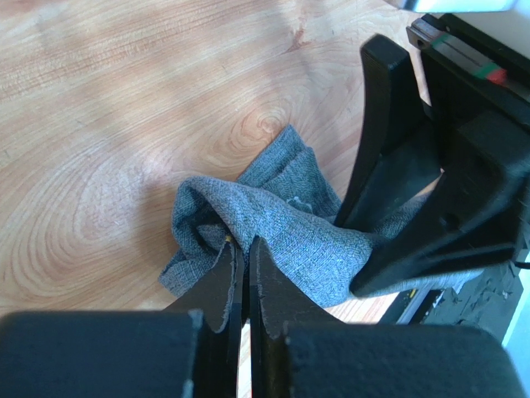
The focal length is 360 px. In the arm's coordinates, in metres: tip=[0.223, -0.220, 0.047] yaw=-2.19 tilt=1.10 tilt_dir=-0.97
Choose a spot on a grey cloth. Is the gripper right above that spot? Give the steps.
Grey cloth: pixel (279, 205)
Where the gripper would land: (202, 247)
Gap right in the image ≈ 0.022 m
Gap up in the image ≈ 0.019 m
Image right, in the arm's axes = (cos(yaw), sin(yaw)) = (cos(-2.19), sin(-2.19)) = (-0.580, -0.814)
Image up, in the arm's axes = (-sin(yaw), cos(yaw)) = (0.814, -0.580)
Move = gap right * image right + gap up * image up = 0.022 * (-0.580, -0.814) + 0.019 * (0.814, -0.580) = (0.003, -0.029) m
New position = tip + move = (0.223, -0.220) + (0.003, -0.029) = (0.226, -0.249) m
Length of the move = sqrt(0.003^2 + (-0.029)^2) = 0.029 m
Lined up (within 0.02 m)? 0.029 >= 0.02, so no
